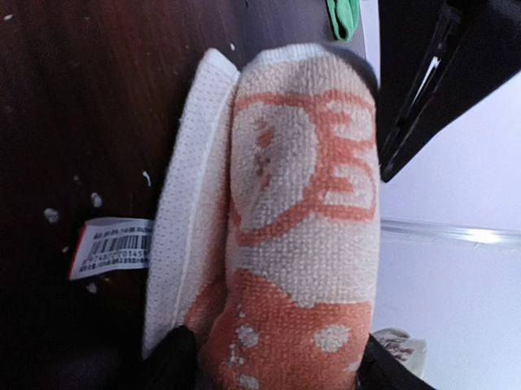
Two claims: the roll at (301, 244) is to the left of the barcode label at (115, 248), or the roll at (301, 244) is to the right of the barcode label at (115, 248), from the camera's view. Which direction appears in the true claim: left or right? Answer: right
After a horizontal mirror of the image, is the barcode label at (115, 248) found to the right or left of the roll at (301, 244)? Answer: right
